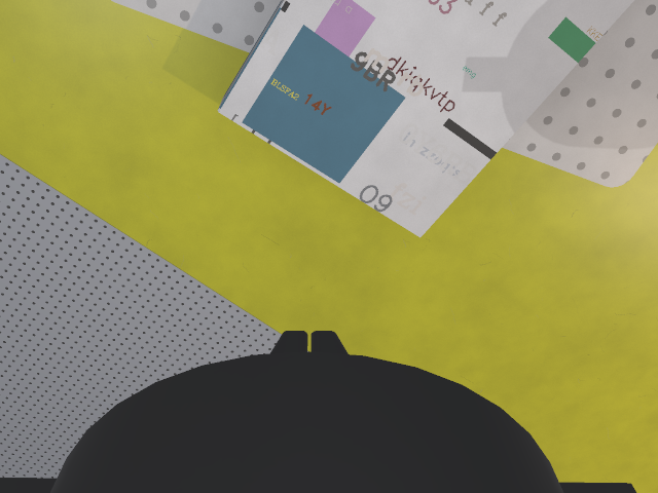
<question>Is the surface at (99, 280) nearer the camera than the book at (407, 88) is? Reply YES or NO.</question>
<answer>NO</answer>
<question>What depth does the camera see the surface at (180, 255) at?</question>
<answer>43.7 cm</answer>
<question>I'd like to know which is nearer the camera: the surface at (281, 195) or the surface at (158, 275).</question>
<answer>The surface at (281, 195)</answer>
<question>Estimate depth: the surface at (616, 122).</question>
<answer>39.5 cm</answer>
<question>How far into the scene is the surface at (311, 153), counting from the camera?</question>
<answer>36.4 cm</answer>
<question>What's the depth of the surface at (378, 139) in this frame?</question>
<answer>36.1 cm</answer>
